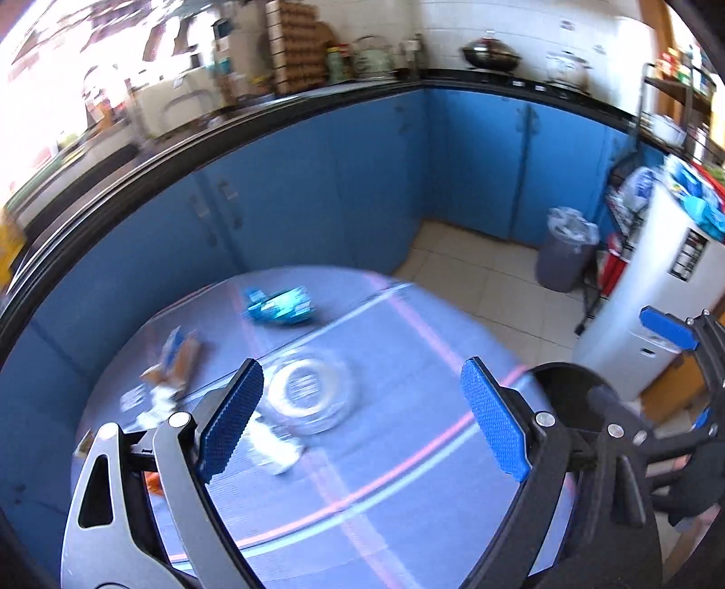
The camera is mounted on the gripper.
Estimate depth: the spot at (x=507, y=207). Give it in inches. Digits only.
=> 46.3
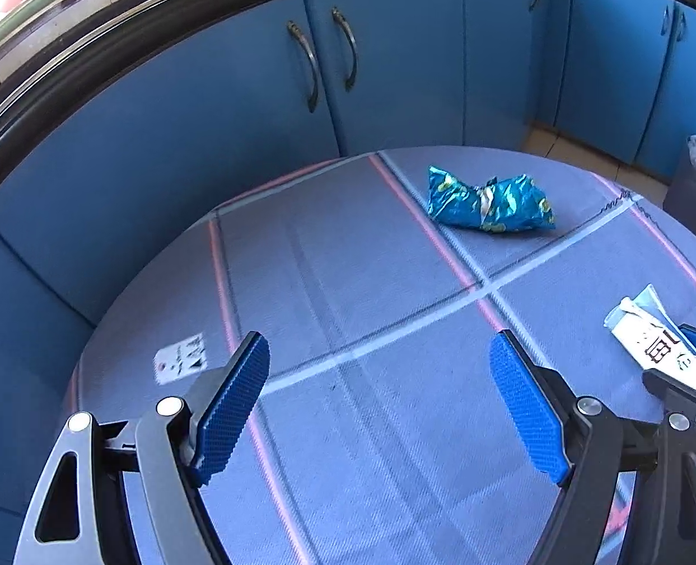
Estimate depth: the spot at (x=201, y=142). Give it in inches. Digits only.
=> 11.3
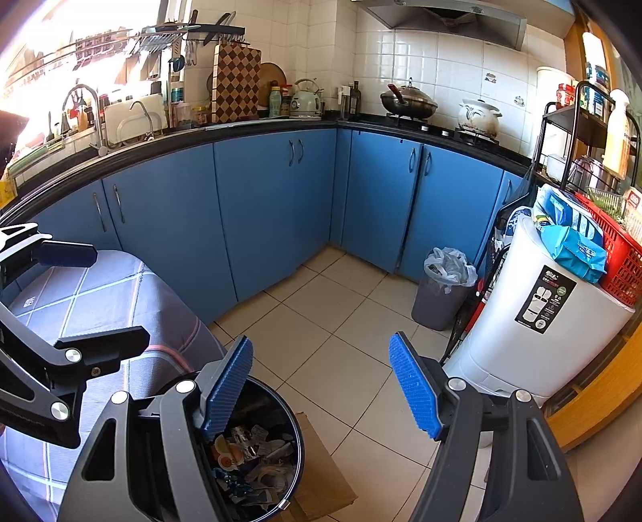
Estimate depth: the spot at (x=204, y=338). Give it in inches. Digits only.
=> 16.3
